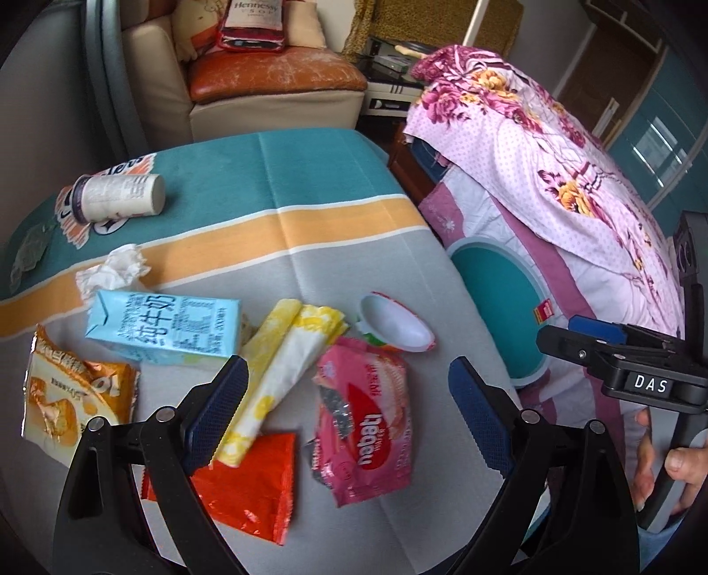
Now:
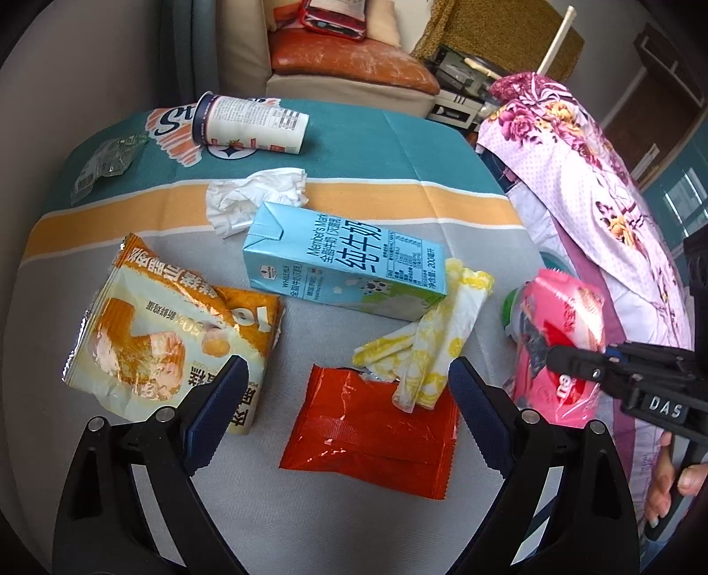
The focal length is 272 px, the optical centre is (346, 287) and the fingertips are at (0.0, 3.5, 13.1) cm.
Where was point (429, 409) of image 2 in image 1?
[233, 467]
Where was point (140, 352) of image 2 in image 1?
[54, 414]
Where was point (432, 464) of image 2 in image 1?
[265, 512]
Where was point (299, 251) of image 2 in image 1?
[113, 333]
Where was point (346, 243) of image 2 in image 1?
[143, 320]
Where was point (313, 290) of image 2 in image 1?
[149, 356]
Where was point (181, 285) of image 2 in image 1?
[62, 365]
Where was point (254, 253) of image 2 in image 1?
[92, 338]
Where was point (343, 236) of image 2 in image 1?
[142, 314]
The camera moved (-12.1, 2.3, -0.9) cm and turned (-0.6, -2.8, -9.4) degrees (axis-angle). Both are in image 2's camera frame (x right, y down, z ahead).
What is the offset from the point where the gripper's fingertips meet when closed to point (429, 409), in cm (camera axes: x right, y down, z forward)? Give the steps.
Match in image 1: (233, 467)
Lens distortion: too large to triangulate
Depth ≈ 13.7 cm
Right of the camera ≈ 4.6 cm
Down from the camera ≈ 6.9 cm
From the fingertips = (right, down, depth) - fingertips = (4.6, 6.9, 13.7) - (0.0, 3.5, 13.1) = (4.6, 3.4, 0.6) cm
Between the fingers? no
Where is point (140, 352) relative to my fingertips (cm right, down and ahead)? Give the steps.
Match in image 1: (54, 414)
Lens distortion: too large to triangulate
Depth ≈ 11.6 cm
Right of the camera ≈ -11.5 cm
Down from the camera ≈ 3.6 cm
From the fingertips = (right, down, depth) - fingertips = (-11.5, 3.6, 11.6) - (0.0, 3.5, 13.1) = (-11.5, 0.1, -1.5) cm
Between the fingers? no
